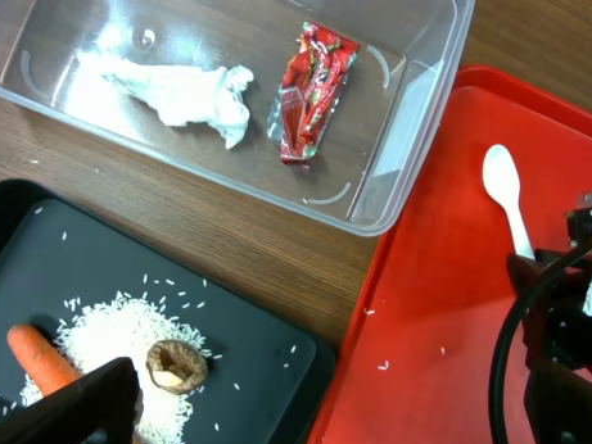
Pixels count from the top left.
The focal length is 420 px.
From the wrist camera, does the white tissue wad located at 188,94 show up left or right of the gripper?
left

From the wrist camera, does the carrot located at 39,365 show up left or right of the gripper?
left

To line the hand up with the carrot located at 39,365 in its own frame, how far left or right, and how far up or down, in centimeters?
left 20.9; down 13.9

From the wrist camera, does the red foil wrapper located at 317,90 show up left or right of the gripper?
left

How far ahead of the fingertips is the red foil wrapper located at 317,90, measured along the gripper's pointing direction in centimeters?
27.3

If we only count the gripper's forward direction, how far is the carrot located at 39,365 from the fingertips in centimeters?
14.8

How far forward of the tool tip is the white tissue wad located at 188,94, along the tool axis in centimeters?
24.2

